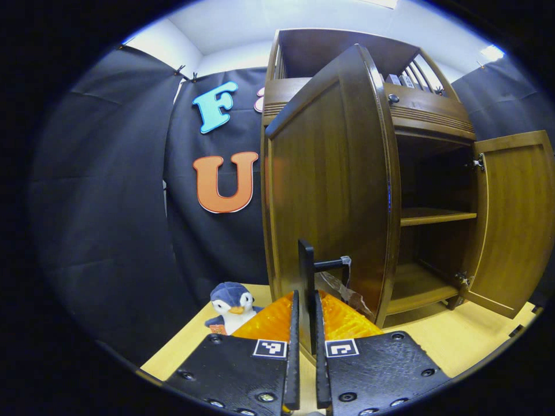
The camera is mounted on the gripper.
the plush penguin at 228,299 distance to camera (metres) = 0.349
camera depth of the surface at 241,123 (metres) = 0.774
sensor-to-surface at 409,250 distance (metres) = 0.597
